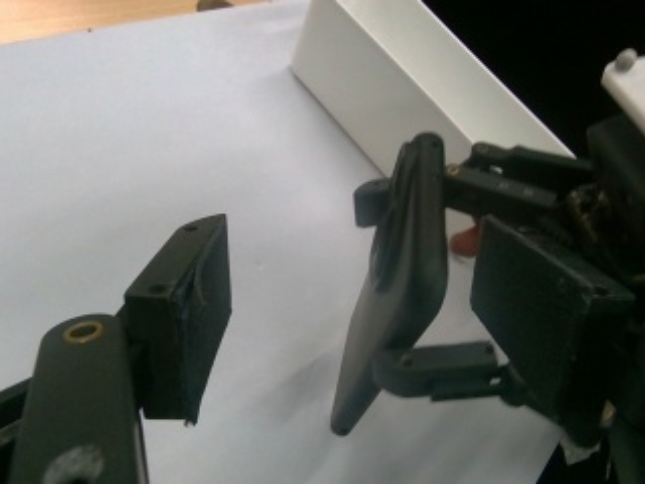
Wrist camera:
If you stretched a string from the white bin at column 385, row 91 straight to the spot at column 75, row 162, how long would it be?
24.2cm

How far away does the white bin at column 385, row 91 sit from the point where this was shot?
35.9cm

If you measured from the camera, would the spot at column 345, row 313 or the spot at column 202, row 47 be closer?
the spot at column 345, row 313

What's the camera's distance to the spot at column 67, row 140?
30.6cm

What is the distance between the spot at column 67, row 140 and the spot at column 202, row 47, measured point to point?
16.0cm

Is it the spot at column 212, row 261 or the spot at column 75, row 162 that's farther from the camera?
the spot at column 75, row 162

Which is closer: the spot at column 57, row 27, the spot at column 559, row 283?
the spot at column 559, row 283

